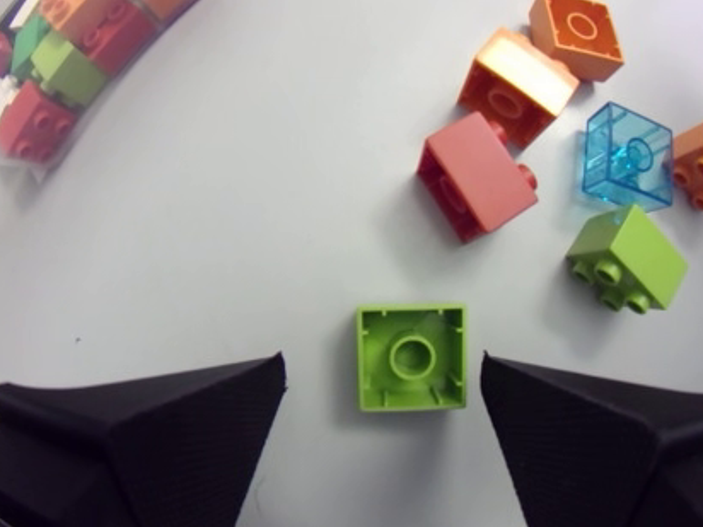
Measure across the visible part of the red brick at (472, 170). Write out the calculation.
Actual size ≈ 3.1 cm
Edges: (444, 128), (506, 222)
Apparent size = sqrt((506 - 444)^2 + (222 - 128)^2) = 113 px
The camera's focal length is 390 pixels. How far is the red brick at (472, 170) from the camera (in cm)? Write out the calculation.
Distance = focal length * actual size / apparent size = 390 * 3.1 / 113 = 10.7 cm
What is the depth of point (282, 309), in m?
0.132
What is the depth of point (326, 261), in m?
0.133
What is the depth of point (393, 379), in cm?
12.1
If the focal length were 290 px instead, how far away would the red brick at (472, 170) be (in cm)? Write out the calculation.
Distance = focal length * actual size / apparent size = 290 * 3.1 / 113 = 8.0 cm
